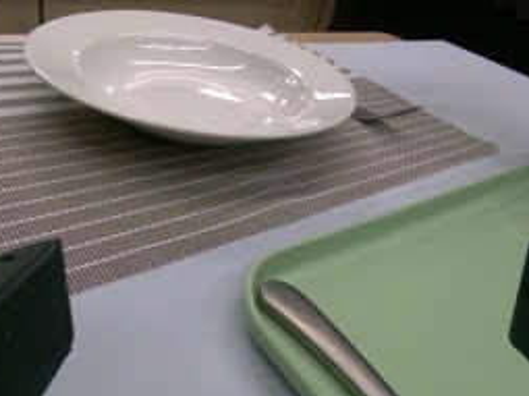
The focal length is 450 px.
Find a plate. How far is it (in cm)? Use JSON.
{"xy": [198, 77], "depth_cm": 34.3}
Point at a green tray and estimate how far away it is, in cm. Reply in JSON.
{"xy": [409, 276], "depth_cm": 21.5}
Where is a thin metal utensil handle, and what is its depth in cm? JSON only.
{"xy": [287, 305], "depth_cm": 17.5}
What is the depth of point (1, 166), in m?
0.226
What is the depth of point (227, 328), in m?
0.174
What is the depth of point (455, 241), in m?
0.245
